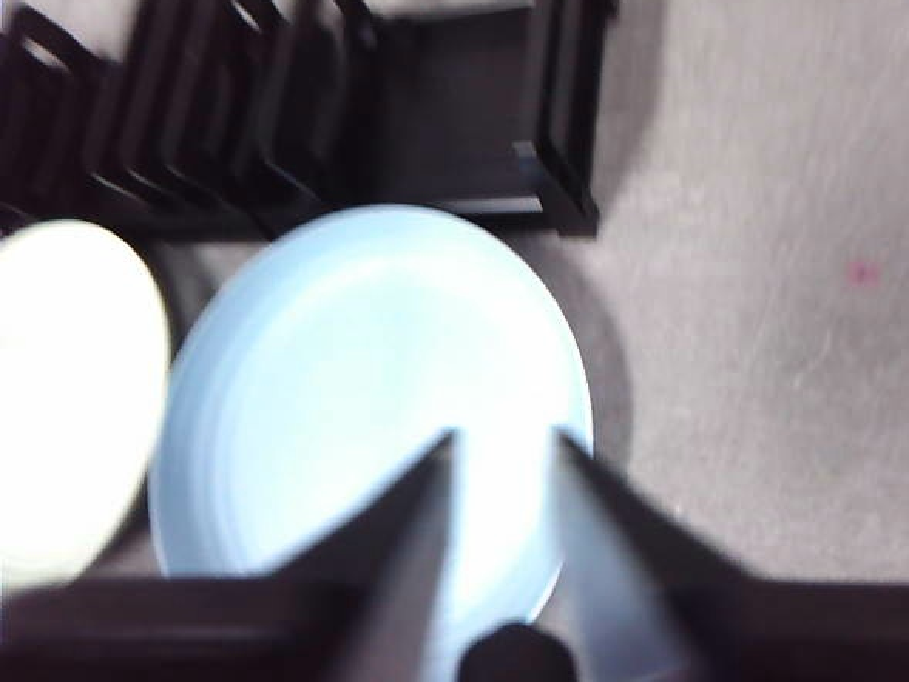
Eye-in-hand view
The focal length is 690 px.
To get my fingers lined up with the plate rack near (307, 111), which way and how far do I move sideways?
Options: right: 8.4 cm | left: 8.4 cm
left: 8.4 cm
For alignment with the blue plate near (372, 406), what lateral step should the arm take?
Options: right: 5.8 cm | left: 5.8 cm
left: 5.8 cm
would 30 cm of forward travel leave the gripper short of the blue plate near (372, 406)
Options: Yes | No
No
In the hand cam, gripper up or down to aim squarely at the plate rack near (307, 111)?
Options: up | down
up
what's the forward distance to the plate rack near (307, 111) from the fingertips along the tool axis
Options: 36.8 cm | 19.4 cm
19.4 cm
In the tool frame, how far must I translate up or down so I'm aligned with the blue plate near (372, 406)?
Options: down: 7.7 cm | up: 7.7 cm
down: 7.7 cm
